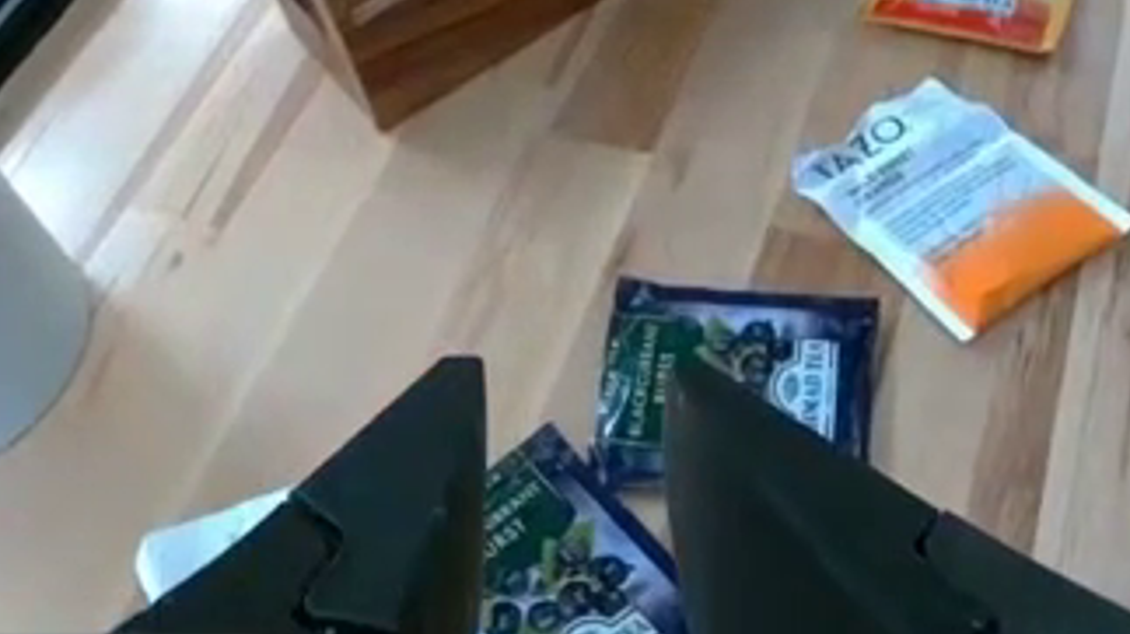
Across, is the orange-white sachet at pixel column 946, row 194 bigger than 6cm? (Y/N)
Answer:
Y.
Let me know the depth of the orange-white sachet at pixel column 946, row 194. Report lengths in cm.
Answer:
Roughly 34.2cm.
